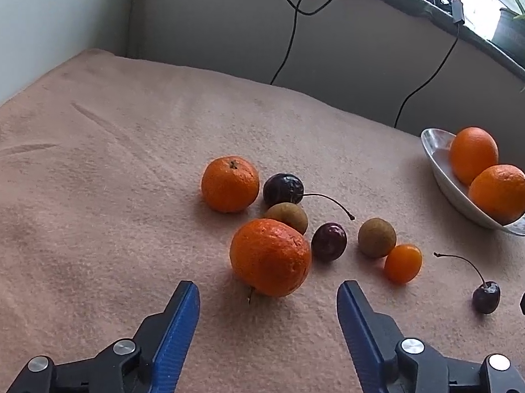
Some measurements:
In this image, the depth of the tangerine at 270,256 is roughly 13.8 centimetres.
To grasp the tangerine at 270,256, the gripper must open about 4.0 centimetres.
The distance separating the peach cloth at 64,222 and the tangerine at 270,256 is roughly 12.2 centimetres.
The camera sees the peach cloth at a depth of 15.2 centimetres.
